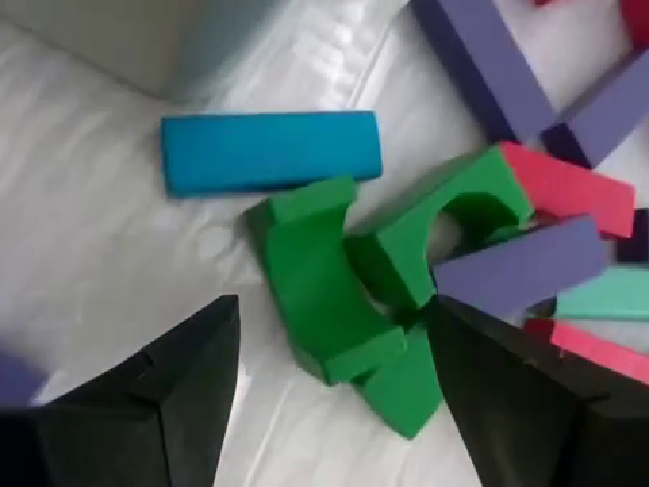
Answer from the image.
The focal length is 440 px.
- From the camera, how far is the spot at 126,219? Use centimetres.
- About 14.2 cm.
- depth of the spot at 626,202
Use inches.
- 8.1 in from the camera.
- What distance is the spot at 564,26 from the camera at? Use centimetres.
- Somewhere near 22.1 cm.
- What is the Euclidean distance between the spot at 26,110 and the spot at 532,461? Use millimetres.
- roughly 161 mm
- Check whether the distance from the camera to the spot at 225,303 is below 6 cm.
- No.
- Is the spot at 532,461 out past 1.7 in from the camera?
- Yes.
